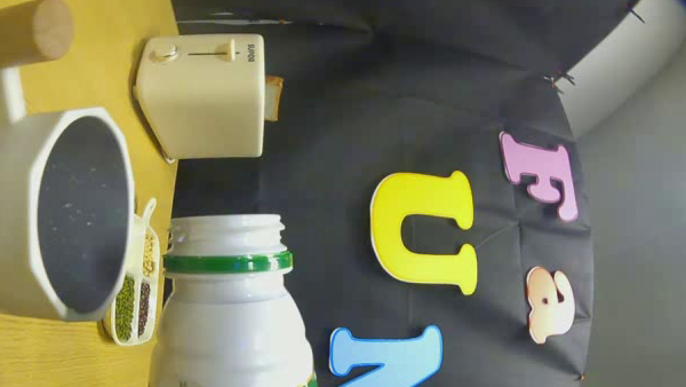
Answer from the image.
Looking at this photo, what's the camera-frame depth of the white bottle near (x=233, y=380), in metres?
Looks like 0.074 m.
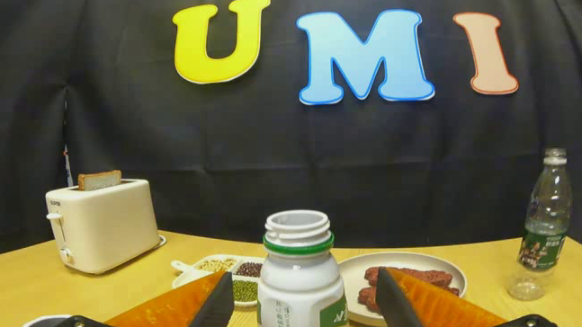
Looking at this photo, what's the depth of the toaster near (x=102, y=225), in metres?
Looks like 0.392 m.
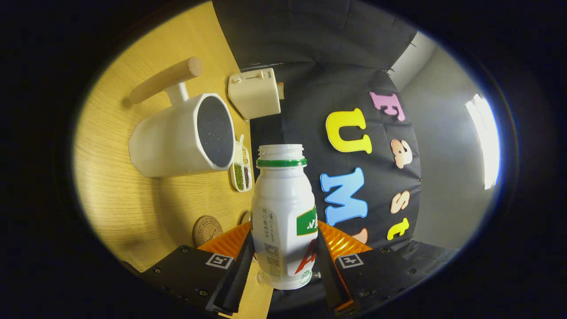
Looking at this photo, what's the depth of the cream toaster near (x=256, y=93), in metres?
Looks like 0.368 m.
